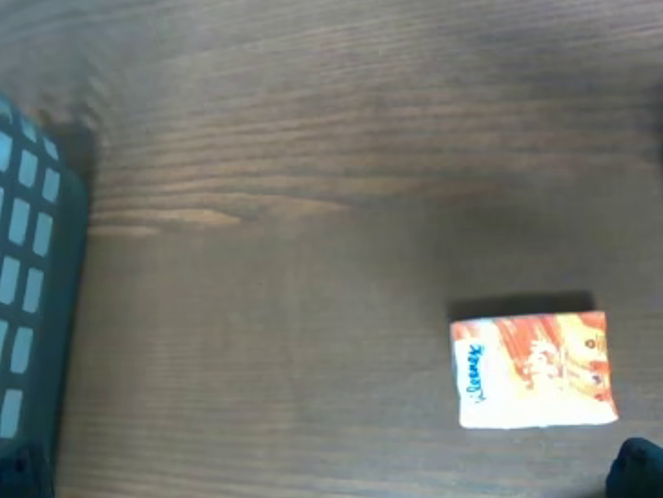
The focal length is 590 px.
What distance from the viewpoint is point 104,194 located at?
426 mm

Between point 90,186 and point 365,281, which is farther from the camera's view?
point 90,186

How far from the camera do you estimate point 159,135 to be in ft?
1.403

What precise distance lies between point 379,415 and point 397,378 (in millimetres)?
22

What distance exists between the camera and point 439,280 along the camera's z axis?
337mm

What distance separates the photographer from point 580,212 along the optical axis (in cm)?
32.8

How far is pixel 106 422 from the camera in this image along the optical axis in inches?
14.52

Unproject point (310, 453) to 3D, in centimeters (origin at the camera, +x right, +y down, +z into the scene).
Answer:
(-1.2, 11.4, 32.8)

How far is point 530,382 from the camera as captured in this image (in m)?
0.278

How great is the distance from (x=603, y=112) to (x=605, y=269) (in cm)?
9.4

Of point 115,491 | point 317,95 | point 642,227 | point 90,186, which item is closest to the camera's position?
point 642,227

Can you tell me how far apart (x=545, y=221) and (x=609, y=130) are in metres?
0.065

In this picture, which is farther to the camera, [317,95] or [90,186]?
[90,186]

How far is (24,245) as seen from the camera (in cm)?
34.4

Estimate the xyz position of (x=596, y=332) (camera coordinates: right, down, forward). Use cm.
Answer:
(12.6, 4.0, 28.1)

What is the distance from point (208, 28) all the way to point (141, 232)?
16.5 cm

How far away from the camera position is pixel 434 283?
33.8 centimetres
